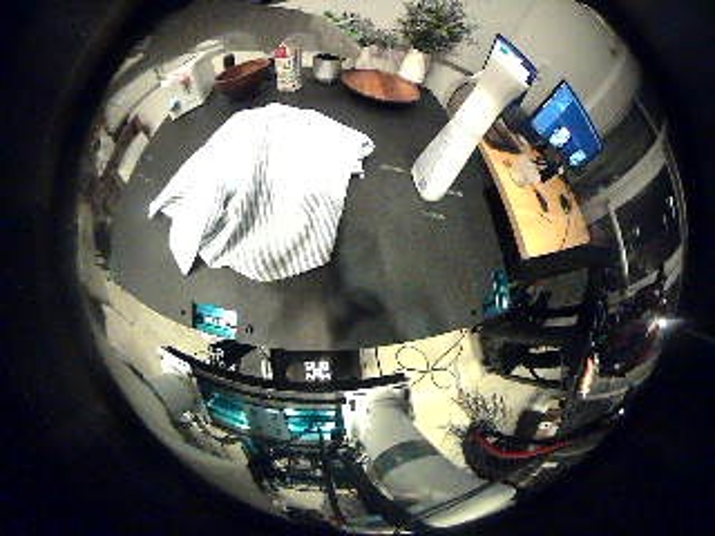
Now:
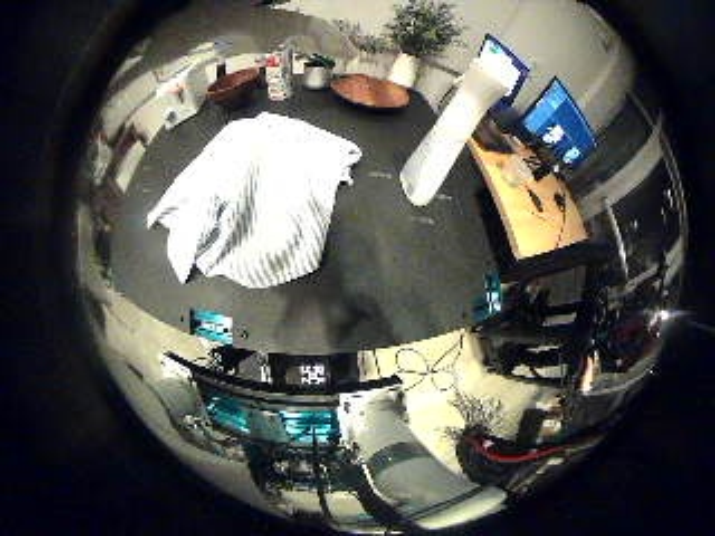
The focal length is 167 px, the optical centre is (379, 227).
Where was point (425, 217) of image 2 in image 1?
[436, 213]
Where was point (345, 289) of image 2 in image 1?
[354, 284]
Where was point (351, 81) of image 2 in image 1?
[363, 75]
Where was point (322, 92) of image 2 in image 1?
[333, 85]
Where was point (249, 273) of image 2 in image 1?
[256, 265]
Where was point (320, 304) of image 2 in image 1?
[327, 299]
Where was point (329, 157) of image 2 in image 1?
[341, 148]
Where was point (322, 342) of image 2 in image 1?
[328, 338]
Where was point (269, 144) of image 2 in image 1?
[279, 133]
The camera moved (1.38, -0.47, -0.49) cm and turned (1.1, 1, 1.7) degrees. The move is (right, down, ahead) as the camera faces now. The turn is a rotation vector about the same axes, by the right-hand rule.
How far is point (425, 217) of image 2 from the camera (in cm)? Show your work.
In image 1: (436, 213)
Lens distortion: small
Without the rotation = (436, 213) rotated by (-1.1, -1, -1.7) degrees = (432, 215)
Parallax in x = 432 - 425 = 7 px, too small to triangulate
Depth ≈ 33.2 cm
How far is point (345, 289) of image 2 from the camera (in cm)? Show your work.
In image 1: (354, 284)
Lens distortion: small
Without the rotation = (354, 284) rotated by (-1.1, -1, -1.7) degrees = (353, 289)
Parallax in x = 353 - 345 = 8 px, too small to triangulate
Depth ≈ 24.1 cm
